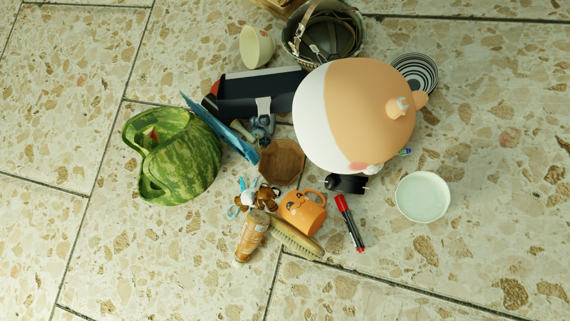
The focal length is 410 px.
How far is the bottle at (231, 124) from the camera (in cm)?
113.6
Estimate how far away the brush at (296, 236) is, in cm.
100.7
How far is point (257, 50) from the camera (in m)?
1.117
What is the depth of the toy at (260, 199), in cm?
105.3
